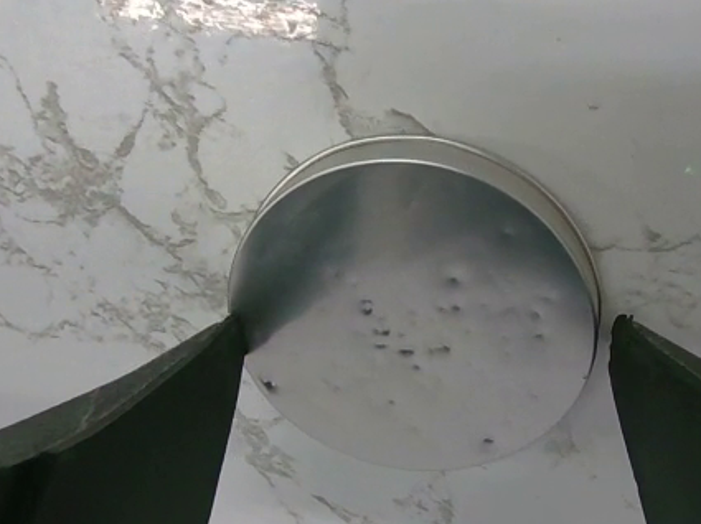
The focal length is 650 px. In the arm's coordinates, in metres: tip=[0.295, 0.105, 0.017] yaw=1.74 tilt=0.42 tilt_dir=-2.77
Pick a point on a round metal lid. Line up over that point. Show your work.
Round metal lid: pixel (414, 294)
Going straight down, the gripper lands at: (424, 345)
Error right in the picture ~ -0.002 m
Error up in the picture ~ 0.014 m
Picture right, in the arm's axes = (cos(yaw), sin(yaw)) = (cos(1.74), sin(1.74)) = (-0.168, 0.986)
Picture up, in the arm's axes = (-sin(yaw), cos(yaw)) = (-0.986, -0.168)
Move = error right * picture right + error up * picture up = -0.002 * (-0.168, 0.986) + 0.014 * (-0.986, -0.168) = (-0.013, -0.004) m
Goal = tip + move = (0.295, 0.105) + (-0.013, -0.004) = (0.282, 0.101) m
Distance to move = sqrt((-0.013)**2 + (-0.004)**2) = 0.014 m
Lined up already (within 0.02 m)? 0.014 < 0.02, so yes
